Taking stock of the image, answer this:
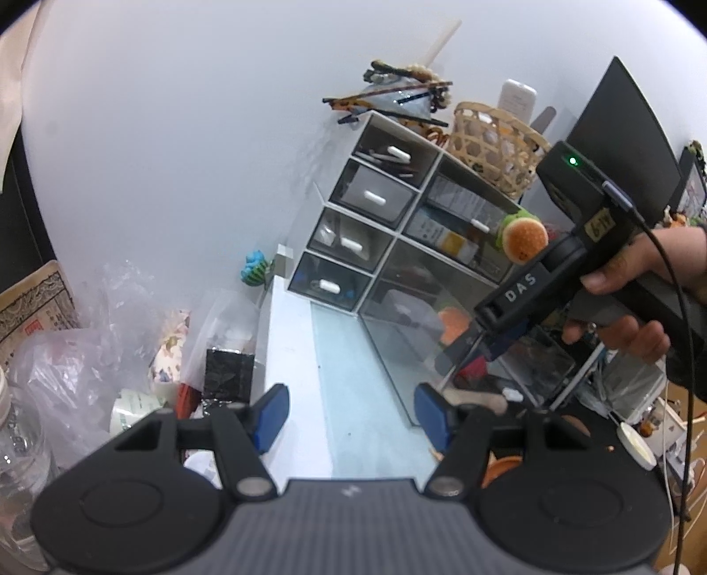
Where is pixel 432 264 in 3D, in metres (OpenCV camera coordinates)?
(0.083, -0.048, 0.322)

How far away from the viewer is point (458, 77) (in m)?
0.35

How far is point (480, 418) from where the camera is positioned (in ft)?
0.30

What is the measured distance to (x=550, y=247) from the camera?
0.16 m

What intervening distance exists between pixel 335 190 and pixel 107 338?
29.2 centimetres

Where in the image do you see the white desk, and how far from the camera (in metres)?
[287,354], 0.227 metres

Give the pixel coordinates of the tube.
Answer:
[480, 398]

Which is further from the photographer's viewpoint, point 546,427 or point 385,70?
point 385,70

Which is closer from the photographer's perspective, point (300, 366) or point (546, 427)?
point (546, 427)

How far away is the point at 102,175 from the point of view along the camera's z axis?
34.4 centimetres

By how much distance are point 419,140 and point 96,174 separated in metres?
0.45

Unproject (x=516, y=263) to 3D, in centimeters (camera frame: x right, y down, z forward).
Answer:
(18.7, -5.5, 33.3)

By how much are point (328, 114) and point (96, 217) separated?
37.6 cm

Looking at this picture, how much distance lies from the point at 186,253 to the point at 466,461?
17.08 inches

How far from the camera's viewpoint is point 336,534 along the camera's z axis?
45 millimetres

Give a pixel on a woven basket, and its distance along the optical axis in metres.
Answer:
(491,146), 0.257 metres

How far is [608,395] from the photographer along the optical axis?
50.5 centimetres

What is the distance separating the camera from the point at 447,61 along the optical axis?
1.117 ft

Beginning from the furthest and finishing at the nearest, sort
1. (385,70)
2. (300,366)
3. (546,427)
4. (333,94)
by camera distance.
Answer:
(333,94) > (385,70) > (300,366) > (546,427)

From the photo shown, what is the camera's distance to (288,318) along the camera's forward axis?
0.885ft
